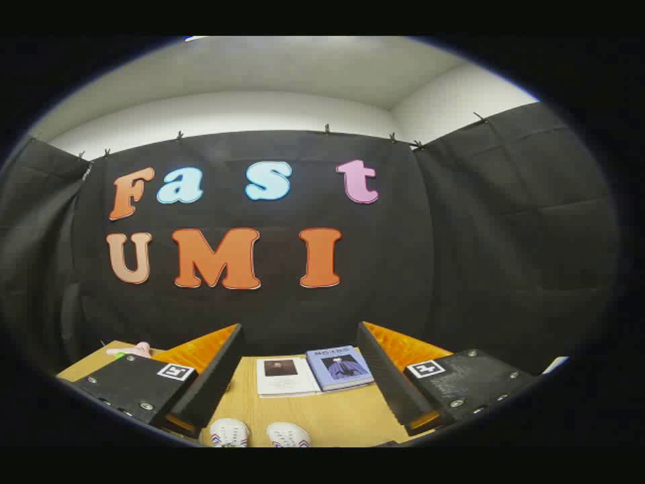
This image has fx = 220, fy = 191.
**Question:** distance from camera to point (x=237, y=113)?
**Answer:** 152.2 cm

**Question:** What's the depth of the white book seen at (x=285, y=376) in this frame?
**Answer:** 64.8 cm

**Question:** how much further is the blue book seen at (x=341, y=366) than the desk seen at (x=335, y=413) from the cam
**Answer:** 22.9 cm

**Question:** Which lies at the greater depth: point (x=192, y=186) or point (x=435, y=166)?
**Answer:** point (x=435, y=166)

